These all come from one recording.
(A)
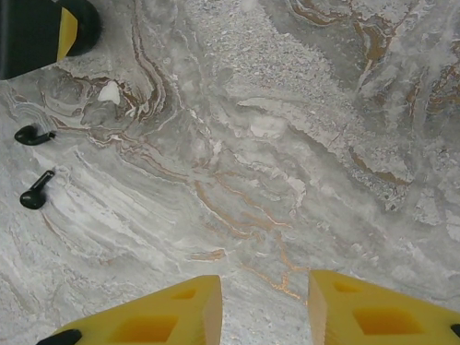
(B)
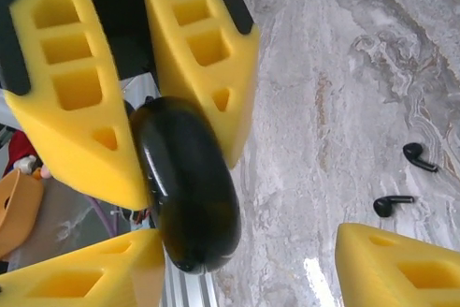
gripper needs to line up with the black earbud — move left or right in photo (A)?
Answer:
left
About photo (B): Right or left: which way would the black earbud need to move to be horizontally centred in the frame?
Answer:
left
